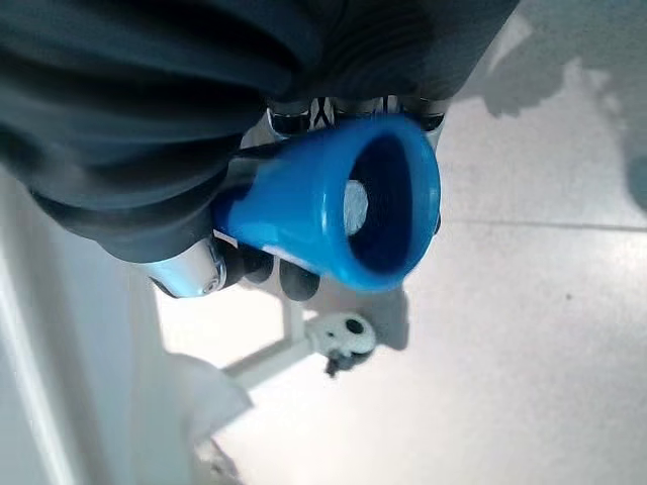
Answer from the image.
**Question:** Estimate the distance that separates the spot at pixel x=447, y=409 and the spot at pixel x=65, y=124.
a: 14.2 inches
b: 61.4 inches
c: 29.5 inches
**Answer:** c: 29.5 inches

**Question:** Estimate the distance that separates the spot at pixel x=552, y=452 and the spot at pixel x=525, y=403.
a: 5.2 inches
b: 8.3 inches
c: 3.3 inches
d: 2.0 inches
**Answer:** c: 3.3 inches

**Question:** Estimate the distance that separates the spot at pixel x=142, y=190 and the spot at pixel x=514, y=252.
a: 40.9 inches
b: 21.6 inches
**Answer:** b: 21.6 inches

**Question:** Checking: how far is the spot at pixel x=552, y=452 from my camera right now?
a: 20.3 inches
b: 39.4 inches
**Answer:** a: 20.3 inches

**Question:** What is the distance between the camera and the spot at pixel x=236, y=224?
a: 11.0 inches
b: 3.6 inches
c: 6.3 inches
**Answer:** b: 3.6 inches

